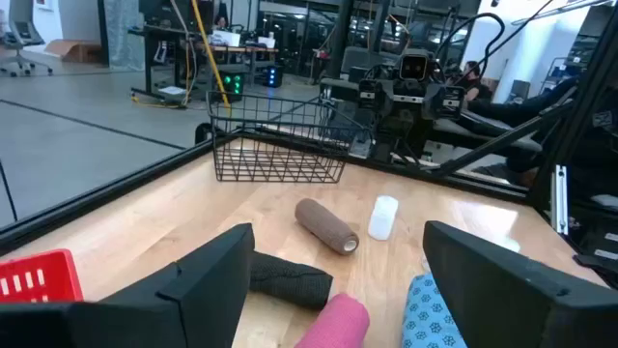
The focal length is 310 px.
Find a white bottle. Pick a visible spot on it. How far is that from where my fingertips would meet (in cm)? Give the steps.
Where the fingertips would meet: pixel (340, 232), depth ≈ 11.0 cm
White bottle: pixel (387, 204), depth ≈ 45.3 cm
Forward = object depth - fingertip depth = 45.3 - 11.0 = 34.3 cm
Right of the fingertips ≈ 10.0 cm
Down from the fingertips ≈ 2.0 cm
Straight-line distance = √(forward² + right² + down²) = √(34.3² + 10.0² + 2.0²) = 35.8 cm
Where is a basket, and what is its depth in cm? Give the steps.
Location: (282, 138)
Opposite edges: (212, 135), (350, 143)
Span in pixels = √((350 - 212)² + (143 - 135)²) = 138 px
Actual span ≈ 35.8 cm
Distance from the camera = focal length · actual span / span in pixels = 310 · 35.8 / 138 = 80.4 cm
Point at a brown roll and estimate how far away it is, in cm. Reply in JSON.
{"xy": [331, 230], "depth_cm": 41.0}
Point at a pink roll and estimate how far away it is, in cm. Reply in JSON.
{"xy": [338, 332], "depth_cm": 25.3}
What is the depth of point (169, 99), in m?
3.865
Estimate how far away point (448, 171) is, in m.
0.746
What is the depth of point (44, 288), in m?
0.252
